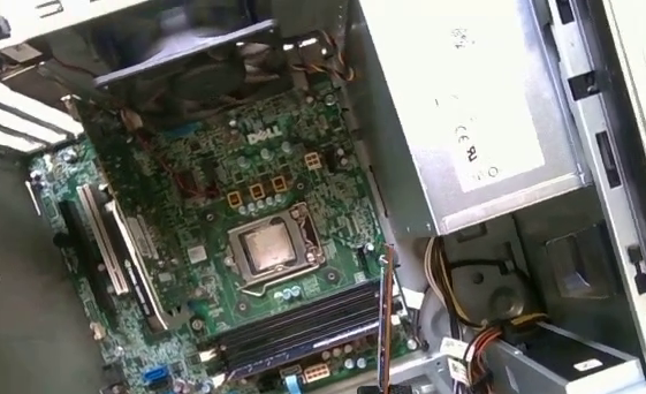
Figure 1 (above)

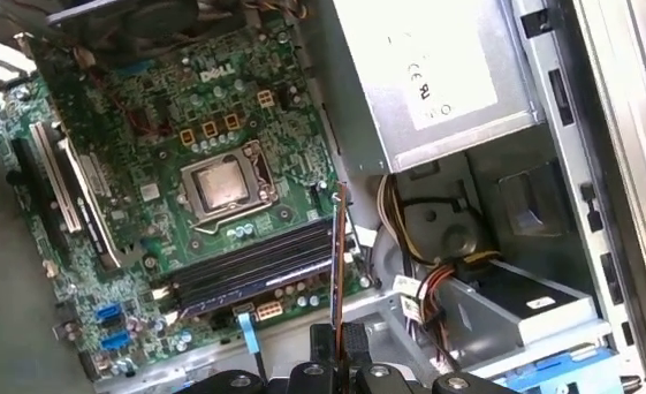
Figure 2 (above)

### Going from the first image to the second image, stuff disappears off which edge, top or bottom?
top

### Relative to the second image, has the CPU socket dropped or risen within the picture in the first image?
dropped

